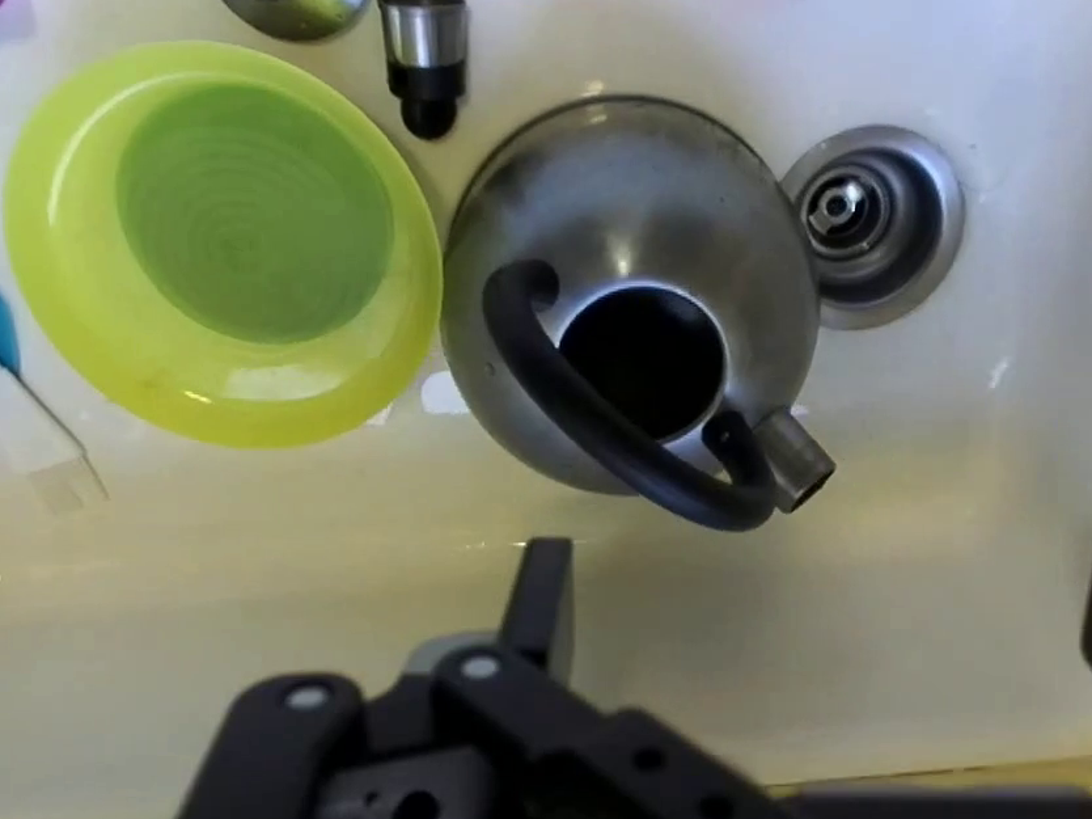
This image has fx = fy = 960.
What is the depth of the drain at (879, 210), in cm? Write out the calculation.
Physical size ≈ 10.7 cm
Edges: (856, 130), (909, 313)
Size in the image = √((909 − 856)² + (313 − 130)²) = 191 px
Distance = focal length × physical size ÷ size in the image = 960 × 10.7 ÷ 191 = 53.8 cm
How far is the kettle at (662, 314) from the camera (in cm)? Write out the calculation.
Physical size ≈ 17.6 cm
Edges: (442, 335), (819, 300)
Size in the image = √((819 − 442)² + (335 − 300)²) = 379 px
Distance = focal length × physical size ÷ size in the image = 960 × 17.6 ÷ 379 = 44.6 cm
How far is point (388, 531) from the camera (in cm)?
59.2
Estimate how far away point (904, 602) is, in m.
0.609
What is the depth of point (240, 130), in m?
0.418
